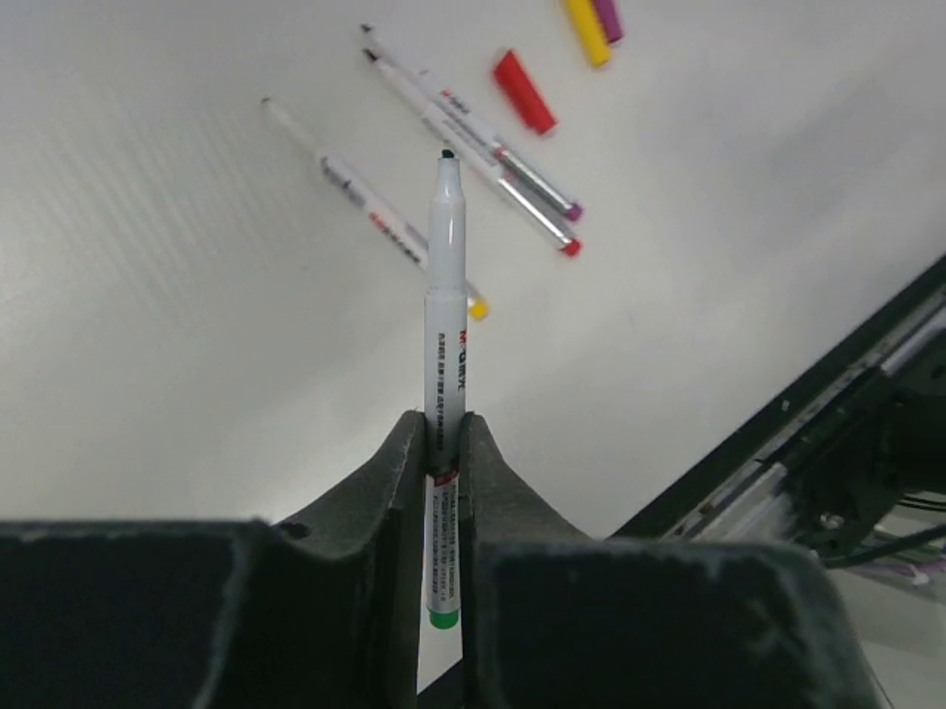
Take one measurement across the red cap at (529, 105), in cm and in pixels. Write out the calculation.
Real span ≈ 3.9 cm
Edges: (501, 60), (545, 131)
Span in the image = sqrt((545 - 501)^2 + (131 - 60)^2) = 84 px
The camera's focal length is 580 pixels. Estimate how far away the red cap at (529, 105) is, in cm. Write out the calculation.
Depth = focal length * real span / span in the image = 580 * 3.9 / 84 = 26.9 cm
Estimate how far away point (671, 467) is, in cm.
32.3
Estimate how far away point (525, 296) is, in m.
0.286
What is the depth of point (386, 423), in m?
0.260
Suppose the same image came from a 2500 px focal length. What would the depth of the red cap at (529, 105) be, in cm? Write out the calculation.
Depth = focal length * real span / span in the image = 2500 * 3.9 / 84 = 116.1 cm
